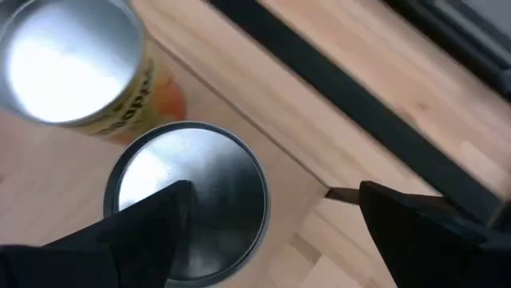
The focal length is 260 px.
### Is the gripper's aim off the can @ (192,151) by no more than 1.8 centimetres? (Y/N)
N

